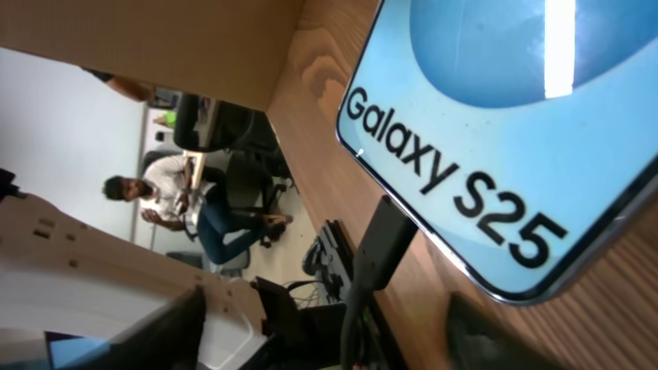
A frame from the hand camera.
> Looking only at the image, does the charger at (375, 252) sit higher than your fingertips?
Yes.
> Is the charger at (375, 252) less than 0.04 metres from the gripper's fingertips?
Yes.
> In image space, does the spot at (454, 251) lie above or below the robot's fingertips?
Above.
